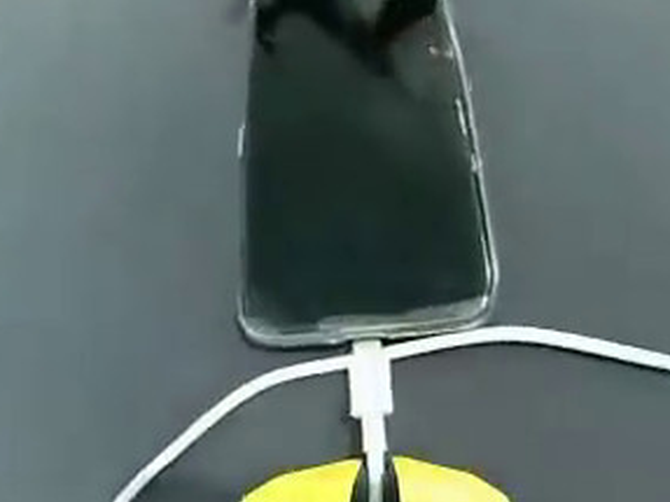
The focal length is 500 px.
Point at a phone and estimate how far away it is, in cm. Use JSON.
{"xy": [365, 194], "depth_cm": 14.6}
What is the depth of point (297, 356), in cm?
13.9
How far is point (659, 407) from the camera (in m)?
0.114
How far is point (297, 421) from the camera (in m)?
0.133
